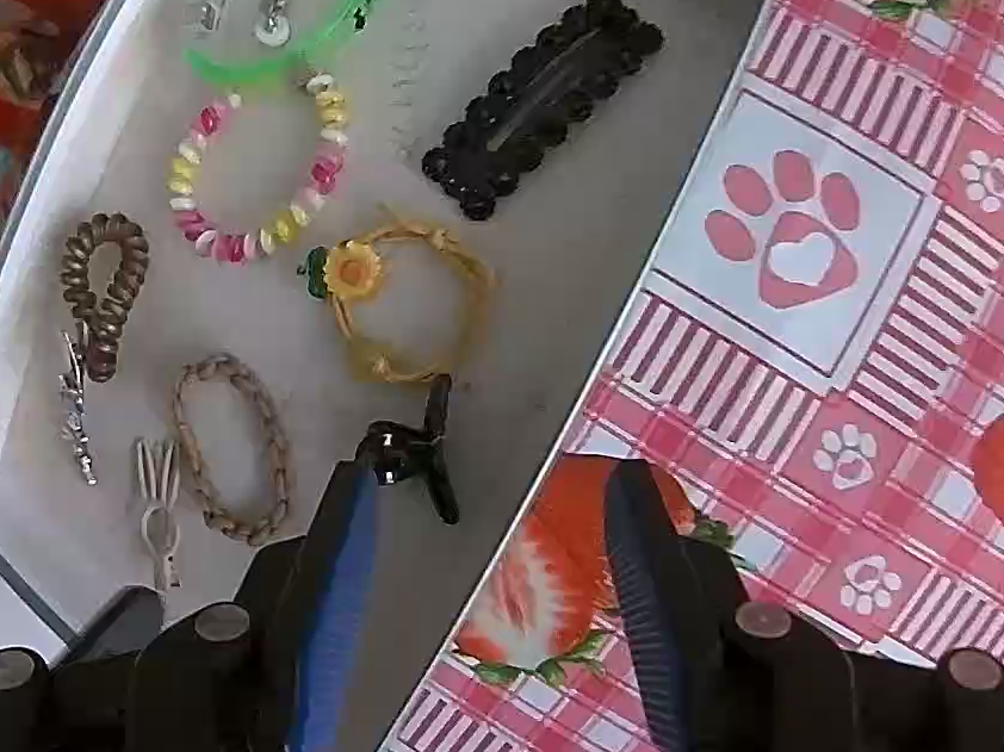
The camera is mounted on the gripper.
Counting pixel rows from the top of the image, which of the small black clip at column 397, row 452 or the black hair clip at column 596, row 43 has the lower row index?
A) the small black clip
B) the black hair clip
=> B)
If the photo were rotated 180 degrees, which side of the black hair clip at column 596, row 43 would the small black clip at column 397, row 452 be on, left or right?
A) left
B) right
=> B)
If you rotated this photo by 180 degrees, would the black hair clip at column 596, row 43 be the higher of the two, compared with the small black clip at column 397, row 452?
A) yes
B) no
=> B)
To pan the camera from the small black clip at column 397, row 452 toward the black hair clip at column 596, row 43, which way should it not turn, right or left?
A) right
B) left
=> B)
